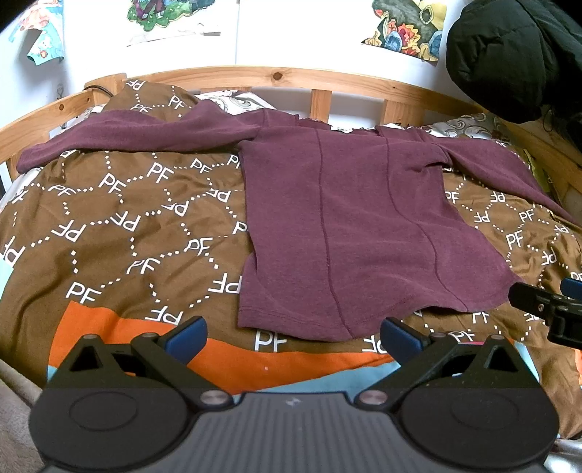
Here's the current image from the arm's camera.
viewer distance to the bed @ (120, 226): 10 inches
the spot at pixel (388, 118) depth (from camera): 24 inches
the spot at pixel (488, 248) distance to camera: 13 inches
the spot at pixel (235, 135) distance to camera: 17 inches
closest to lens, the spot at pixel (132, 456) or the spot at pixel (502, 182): the spot at pixel (132, 456)
